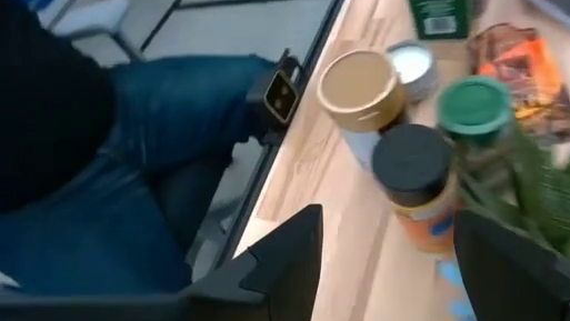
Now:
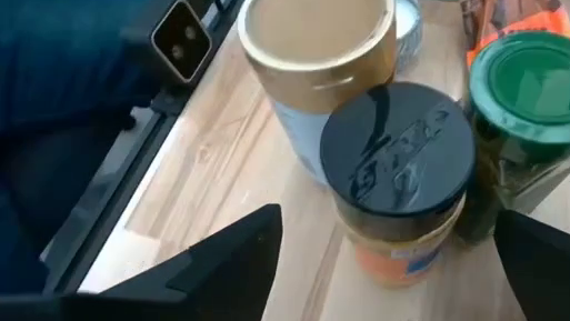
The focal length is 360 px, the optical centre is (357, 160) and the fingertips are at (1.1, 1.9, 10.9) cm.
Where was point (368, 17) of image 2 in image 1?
[381, 81]
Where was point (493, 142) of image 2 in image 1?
[459, 141]
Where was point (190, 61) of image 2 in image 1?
[285, 108]
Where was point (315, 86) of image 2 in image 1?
[359, 117]
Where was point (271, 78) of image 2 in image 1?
[335, 116]
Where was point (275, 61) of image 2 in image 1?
[336, 107]
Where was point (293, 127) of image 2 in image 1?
[353, 143]
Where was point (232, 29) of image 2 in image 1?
[308, 82]
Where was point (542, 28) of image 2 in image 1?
[524, 55]
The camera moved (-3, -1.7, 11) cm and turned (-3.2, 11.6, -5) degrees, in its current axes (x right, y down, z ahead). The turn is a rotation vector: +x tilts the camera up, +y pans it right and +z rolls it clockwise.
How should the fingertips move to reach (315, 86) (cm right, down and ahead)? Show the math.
In image 1: (359, 117)
Lens distortion: small
Without the rotation = (359, 117) rotated by (3.2, -11.6, 5) degrees = (290, 93)
Disparity in x = 290 - 315 = -25 px
Pixels from centre = 290 - 357 = -67 px
Depth = (focal length * move right - pixels from centre * move ahead) / disparity = (360 * (-3) - (-67) * 11) / (-25) = (-1080 - (-737)) / (-25) = -343 / (-25) = 13.7 cm
Right of the camera = (x - centre x) * depth / focal length = (315 - 357) * 13.7 / 360 = -1.6 cm
Down from the camera = (y - centre y) * depth / focal length = (86 - 160) * 13.7 / 360 = -2.8 cm
Offset = (right, down, depth) - fingertips = (-1.6, -2.8, 13.7) - (1.1, 1.9, 10.9) = (-2.7, -4.7, 2.8) cm
Between the fingers? no
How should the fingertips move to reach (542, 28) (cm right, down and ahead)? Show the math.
In image 1: (524, 55)
Lens distortion: small
Without the rotation = (524, 55) rotated by (3.2, -11.6, 5) degrees = (453, 52)
Disparity in x = 453 - 542 = -89 px
Pixels from centre = 453 - 357 = 96 px
Depth = (focal length * move right - pixels from centre * move ahead) / disparity = (360 * (-3) - 96 * 11) / (-89) = (-1080 - 1056) / (-89) = -2136 / (-89) = 24.0 cm
Right of the camera ≈ 12.5 cm
Down from the camera ≈ -8.9 cm
Offset = (right, down, depth) - fingertips = (12.5, -8.9, 24.0) - (1.1, 1.9, 10.9) = (11.4, -10.8, 13.1) cm
Between the fingers? no
